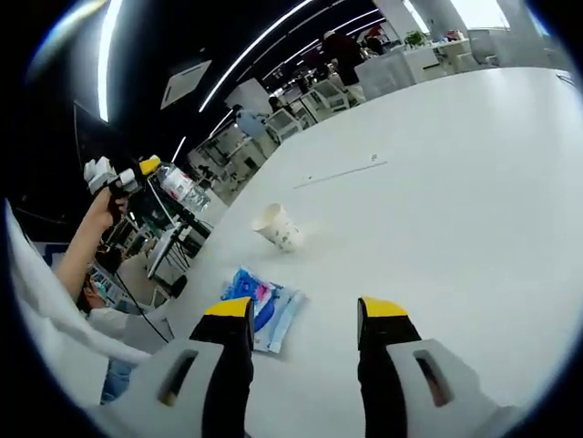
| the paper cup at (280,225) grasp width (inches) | 2 |
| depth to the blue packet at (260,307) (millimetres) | 283 |
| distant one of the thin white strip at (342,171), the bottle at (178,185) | thin white strip |
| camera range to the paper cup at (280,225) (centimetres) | 33 |
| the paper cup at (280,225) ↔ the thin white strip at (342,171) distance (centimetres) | 23 |
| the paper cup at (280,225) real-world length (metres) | 0.09 |
